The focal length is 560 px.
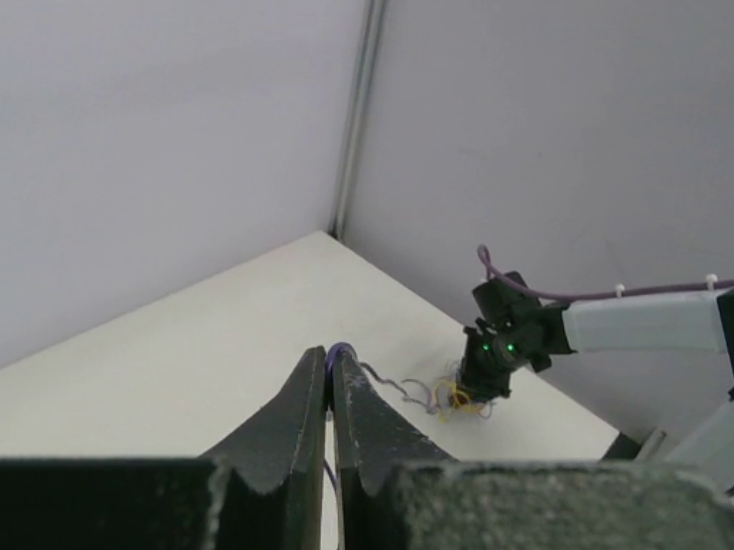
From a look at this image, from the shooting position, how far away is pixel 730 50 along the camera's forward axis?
27.57 inches

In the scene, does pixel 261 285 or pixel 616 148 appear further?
pixel 261 285

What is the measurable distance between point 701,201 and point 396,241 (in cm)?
55.9

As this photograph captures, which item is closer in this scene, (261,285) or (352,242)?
(261,285)

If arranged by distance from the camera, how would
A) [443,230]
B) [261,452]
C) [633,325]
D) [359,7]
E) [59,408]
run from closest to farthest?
[261,452], [633,325], [59,408], [359,7], [443,230]

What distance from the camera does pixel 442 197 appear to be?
3.482 feet

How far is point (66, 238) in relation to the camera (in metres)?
0.771

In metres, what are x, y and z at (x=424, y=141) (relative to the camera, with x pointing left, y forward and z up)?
(-0.104, 1.044, 0.244)

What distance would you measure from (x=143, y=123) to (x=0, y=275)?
284 millimetres

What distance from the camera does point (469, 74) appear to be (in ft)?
3.073

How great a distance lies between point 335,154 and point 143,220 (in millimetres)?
434

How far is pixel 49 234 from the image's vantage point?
29.51 inches

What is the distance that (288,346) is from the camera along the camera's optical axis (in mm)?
930

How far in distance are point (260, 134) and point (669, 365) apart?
2.500ft

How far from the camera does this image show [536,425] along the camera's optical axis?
895 millimetres

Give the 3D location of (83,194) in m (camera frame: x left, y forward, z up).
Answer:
(0.395, 0.759, 0.112)

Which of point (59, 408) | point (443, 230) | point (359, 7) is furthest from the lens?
point (443, 230)

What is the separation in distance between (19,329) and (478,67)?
0.816 meters

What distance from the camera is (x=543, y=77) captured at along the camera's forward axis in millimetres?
859

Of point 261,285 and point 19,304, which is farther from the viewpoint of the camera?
point 261,285

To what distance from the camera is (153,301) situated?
958 mm

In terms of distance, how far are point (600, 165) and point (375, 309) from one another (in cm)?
44.9

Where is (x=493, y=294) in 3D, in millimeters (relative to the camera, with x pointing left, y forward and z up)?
(-167, 751, -26)
